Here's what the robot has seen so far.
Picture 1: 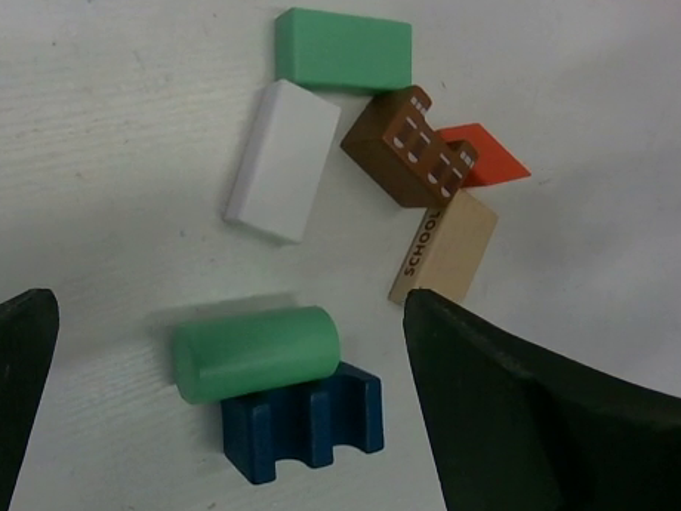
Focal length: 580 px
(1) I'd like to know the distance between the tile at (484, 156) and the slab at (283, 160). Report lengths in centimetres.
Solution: Around 10.1 cm
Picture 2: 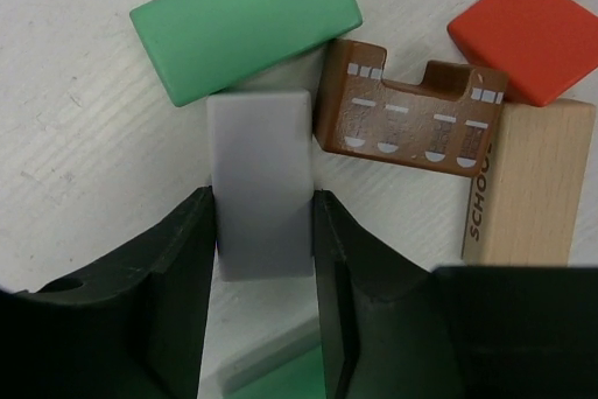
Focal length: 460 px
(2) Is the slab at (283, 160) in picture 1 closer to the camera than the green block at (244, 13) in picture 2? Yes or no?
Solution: No
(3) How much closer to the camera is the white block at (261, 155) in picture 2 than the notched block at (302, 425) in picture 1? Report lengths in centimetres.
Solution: 8.5 cm
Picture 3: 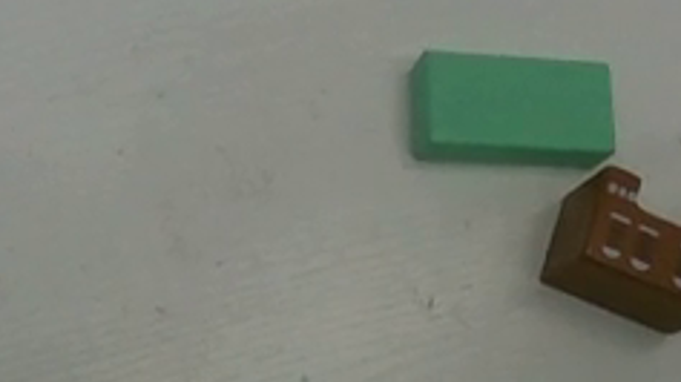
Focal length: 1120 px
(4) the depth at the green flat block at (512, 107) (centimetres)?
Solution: Around 32.9 cm
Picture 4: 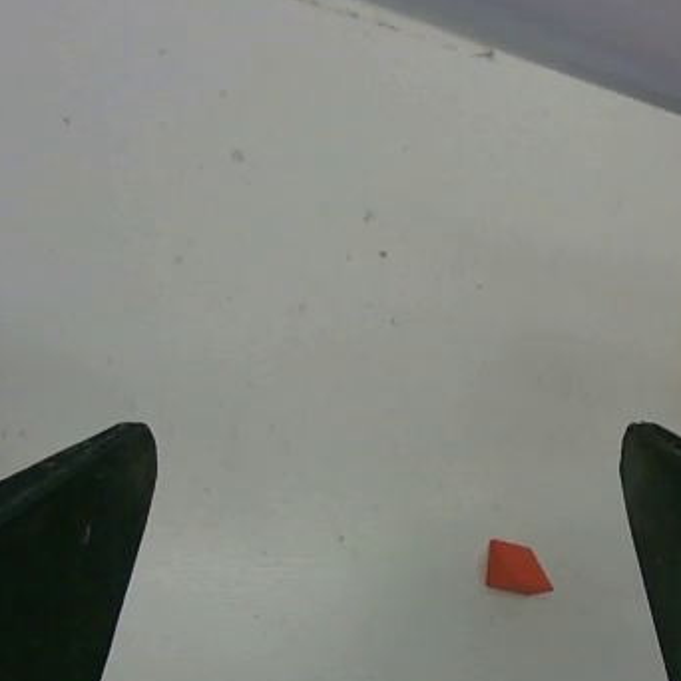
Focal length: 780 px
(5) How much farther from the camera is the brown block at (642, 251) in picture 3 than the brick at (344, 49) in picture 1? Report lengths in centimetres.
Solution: 7.3 cm
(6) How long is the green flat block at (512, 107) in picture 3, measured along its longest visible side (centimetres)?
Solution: Around 6.2 cm
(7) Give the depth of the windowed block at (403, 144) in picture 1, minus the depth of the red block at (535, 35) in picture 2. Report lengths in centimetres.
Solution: 10.3 cm
